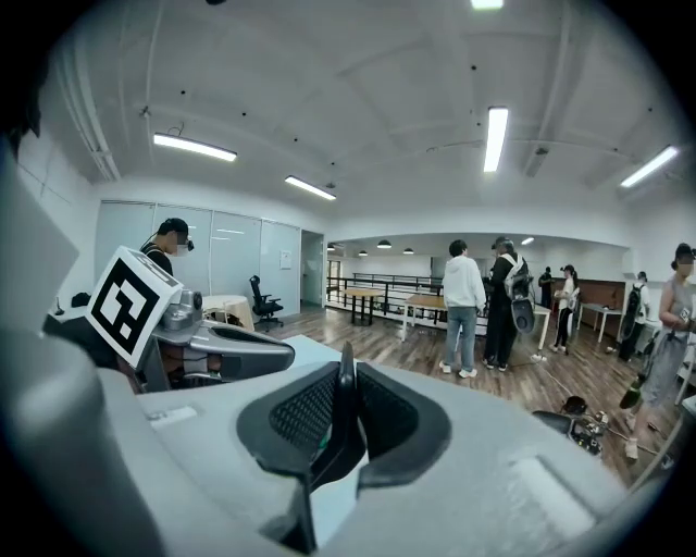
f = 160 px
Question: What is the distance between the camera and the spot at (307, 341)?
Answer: approximately 1.11 m

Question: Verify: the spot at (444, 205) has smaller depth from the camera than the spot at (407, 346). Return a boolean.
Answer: false

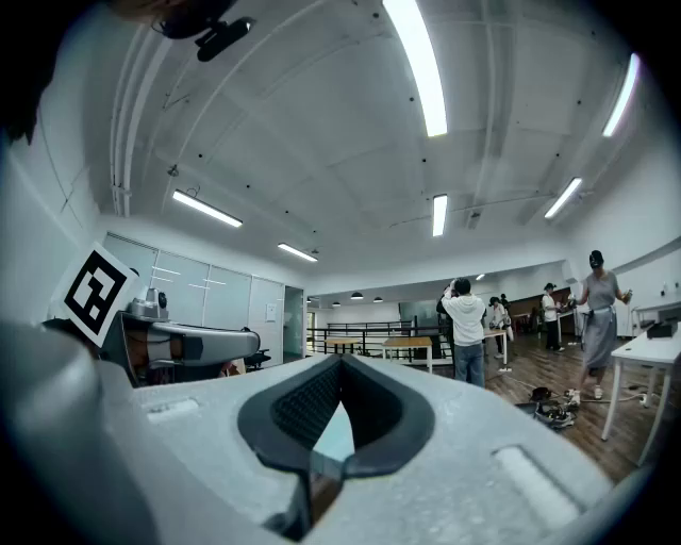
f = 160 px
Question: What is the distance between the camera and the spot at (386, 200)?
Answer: approximately 3.14 m

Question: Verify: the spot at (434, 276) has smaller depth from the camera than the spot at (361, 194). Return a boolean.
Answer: false

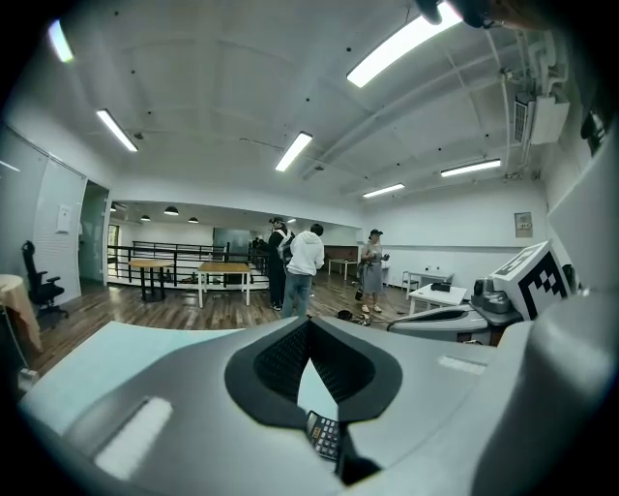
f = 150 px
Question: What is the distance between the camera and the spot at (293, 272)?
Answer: approximately 1.91 m

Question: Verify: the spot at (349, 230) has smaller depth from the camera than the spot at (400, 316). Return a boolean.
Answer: false

